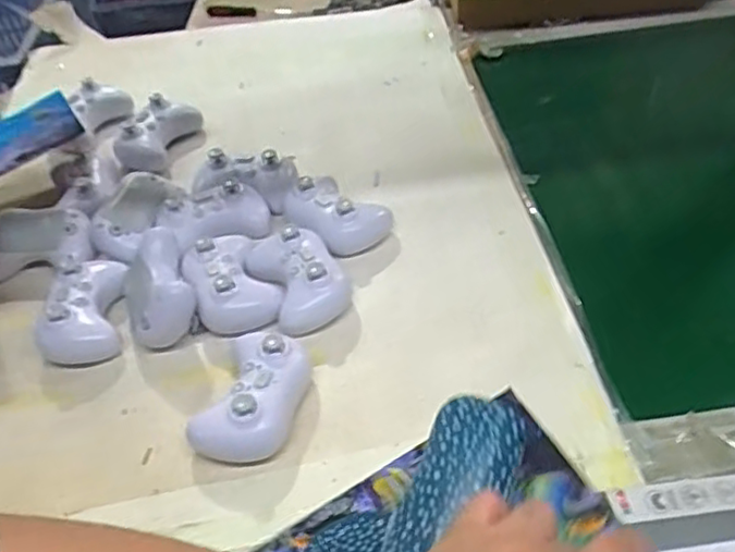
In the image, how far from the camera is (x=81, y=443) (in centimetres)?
55.8

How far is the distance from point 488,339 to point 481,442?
236 mm

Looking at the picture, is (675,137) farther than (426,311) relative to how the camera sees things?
Yes

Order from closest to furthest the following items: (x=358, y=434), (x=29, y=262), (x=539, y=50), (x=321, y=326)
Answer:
(x=358, y=434)
(x=321, y=326)
(x=29, y=262)
(x=539, y=50)

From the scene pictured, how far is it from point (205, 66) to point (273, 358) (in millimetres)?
627

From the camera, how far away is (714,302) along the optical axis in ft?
2.023

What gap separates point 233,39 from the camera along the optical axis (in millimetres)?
1024

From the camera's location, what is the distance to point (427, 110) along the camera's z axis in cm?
86.6

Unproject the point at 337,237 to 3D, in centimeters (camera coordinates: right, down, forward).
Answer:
(-3.0, -3.7, 67.7)

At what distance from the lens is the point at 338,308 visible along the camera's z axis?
0.620 meters

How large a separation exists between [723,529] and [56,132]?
724 millimetres

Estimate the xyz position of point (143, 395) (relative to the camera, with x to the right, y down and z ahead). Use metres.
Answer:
(-0.184, 0.098, 0.576)

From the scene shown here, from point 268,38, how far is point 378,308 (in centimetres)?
58.1

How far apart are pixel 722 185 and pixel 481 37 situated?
38.7cm

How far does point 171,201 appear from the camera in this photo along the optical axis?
70.7cm

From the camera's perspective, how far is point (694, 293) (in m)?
0.654

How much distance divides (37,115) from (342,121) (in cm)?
35.4

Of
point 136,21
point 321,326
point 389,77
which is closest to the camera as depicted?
point 321,326

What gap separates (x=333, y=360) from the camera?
1.951 feet

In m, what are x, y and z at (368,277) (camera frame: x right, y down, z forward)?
(0.001, 0.001, 0.657)

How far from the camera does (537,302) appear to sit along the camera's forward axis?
0.610m

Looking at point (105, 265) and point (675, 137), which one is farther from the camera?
point (675, 137)

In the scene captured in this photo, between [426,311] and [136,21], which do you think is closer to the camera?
[426,311]
